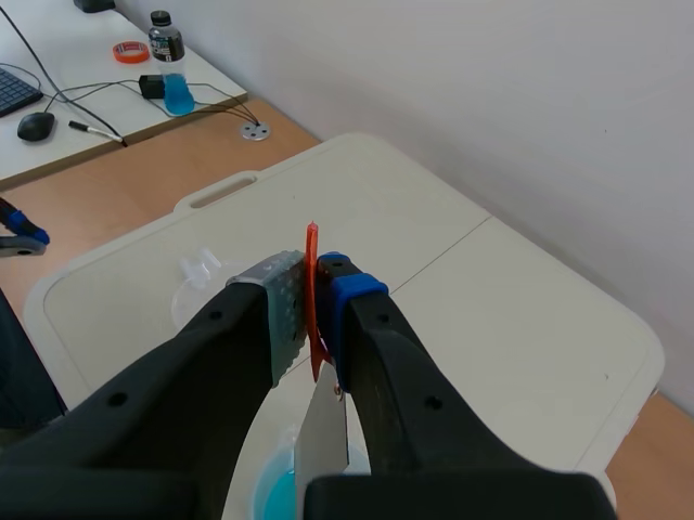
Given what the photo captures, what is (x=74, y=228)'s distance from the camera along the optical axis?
0.80 meters

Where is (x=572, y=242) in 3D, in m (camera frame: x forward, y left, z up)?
(0.694, -0.360, 0.026)

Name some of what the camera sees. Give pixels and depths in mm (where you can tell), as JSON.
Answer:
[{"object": "blue liquid", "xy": [274, 499], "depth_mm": 349}, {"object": "bottle", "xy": [168, 44], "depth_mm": 917}, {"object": "plate", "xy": [323, 442]}]

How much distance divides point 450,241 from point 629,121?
277mm

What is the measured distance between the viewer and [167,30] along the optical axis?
2.969 ft

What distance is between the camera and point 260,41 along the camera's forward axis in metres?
1.02

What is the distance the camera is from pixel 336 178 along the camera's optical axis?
636 mm

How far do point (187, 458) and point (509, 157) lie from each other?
71.9 centimetres

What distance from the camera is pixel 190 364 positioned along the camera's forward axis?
2.87 inches

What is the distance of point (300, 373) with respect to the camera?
1.442 feet

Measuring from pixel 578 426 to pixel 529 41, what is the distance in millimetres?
499

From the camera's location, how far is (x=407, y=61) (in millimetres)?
747

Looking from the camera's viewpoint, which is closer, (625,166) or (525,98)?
(625,166)

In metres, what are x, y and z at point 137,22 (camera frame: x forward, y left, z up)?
(1.406, 0.725, 0.793)

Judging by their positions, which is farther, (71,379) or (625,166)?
(625,166)

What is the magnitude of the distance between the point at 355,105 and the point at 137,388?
901 millimetres

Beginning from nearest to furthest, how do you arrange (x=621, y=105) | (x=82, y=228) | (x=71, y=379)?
(x=71, y=379)
(x=621, y=105)
(x=82, y=228)

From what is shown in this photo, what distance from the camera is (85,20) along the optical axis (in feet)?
4.26
